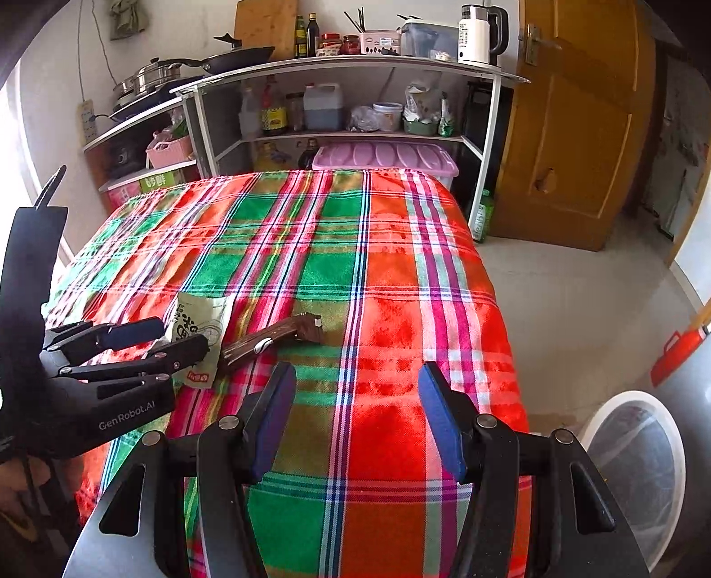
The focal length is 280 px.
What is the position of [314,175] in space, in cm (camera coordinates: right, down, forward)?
(-5.5, -15.5, 35.4)

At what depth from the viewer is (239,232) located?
0.277 metres

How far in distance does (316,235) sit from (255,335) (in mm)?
128

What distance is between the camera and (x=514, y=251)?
42.26 inches

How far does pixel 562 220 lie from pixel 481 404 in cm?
129.8

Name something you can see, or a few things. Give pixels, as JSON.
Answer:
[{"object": "bin", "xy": [636, 451]}]

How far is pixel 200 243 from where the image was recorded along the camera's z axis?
0.262m

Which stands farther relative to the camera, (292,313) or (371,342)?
(292,313)

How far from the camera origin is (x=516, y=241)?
1.123 metres

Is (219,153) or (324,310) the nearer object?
(324,310)

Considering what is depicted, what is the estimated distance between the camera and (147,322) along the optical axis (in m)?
0.158

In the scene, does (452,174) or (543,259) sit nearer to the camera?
(452,174)

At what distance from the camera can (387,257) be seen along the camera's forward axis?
235 mm

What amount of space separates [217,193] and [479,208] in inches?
37.13

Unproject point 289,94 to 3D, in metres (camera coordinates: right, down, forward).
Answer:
(-0.279, -0.832, 0.941)

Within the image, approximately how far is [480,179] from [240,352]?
96.4 cm

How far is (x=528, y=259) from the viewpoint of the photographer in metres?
1.038

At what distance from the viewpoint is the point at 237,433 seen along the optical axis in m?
0.068
